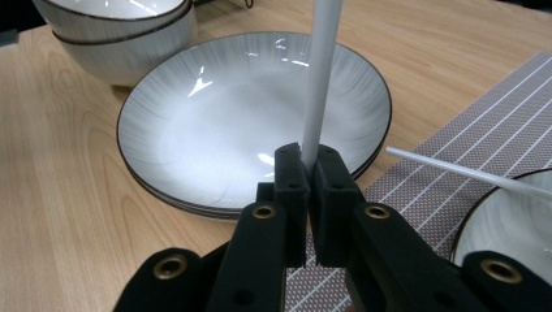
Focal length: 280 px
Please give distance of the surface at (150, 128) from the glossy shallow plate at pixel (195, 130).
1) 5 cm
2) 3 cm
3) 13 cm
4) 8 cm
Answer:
2
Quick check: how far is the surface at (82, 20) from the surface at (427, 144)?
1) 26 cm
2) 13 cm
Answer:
1
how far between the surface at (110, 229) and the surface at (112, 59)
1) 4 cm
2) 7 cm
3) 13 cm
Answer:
3
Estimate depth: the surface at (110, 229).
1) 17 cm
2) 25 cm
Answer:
1
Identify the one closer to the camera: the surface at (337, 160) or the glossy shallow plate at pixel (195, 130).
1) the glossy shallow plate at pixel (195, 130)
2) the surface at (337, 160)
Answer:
2
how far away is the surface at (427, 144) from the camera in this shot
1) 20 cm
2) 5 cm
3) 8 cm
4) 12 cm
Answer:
1
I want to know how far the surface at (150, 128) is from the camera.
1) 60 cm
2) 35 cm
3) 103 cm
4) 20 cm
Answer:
4
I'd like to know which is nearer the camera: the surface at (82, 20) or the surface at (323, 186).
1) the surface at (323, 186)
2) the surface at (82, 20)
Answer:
1
